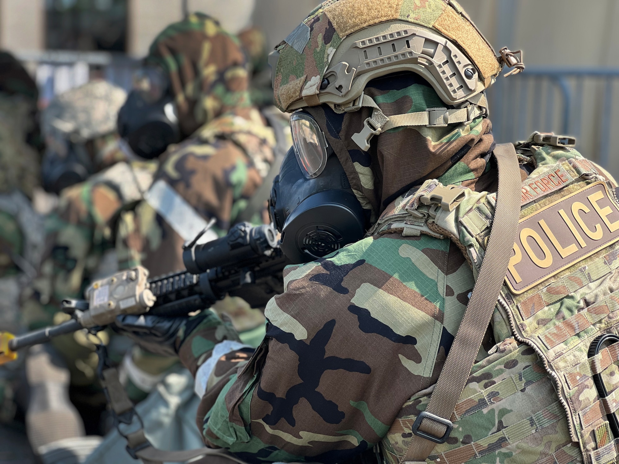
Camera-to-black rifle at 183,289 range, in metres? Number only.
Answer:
1.54
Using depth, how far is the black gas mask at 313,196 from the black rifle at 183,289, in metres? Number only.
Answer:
0.35
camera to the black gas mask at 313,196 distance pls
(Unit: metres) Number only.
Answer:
1.29
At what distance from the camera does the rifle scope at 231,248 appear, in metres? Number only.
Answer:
1.49
